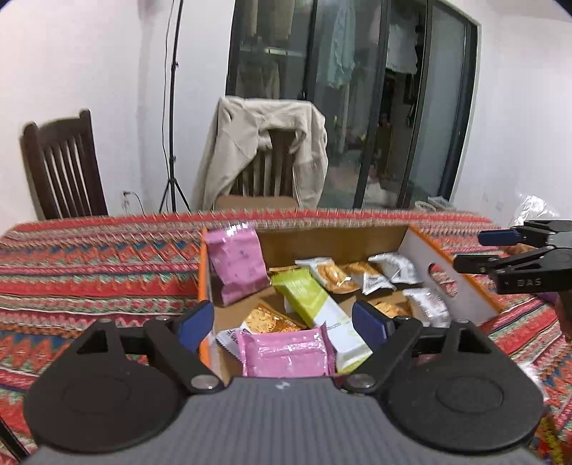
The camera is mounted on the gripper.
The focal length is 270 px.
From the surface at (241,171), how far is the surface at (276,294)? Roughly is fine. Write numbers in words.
nine hundred eighteen millimetres

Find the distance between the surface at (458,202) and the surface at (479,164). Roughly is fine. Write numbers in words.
four hundred ninety-four millimetres

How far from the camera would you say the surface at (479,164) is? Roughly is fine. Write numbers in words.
two thousand one hundred twenty millimetres

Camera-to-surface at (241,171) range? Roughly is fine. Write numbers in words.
one thousand one hundred fifty-eight millimetres

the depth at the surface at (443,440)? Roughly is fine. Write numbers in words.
thirty-four millimetres

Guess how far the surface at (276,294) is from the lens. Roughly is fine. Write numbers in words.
three hundred thirty-eight millimetres

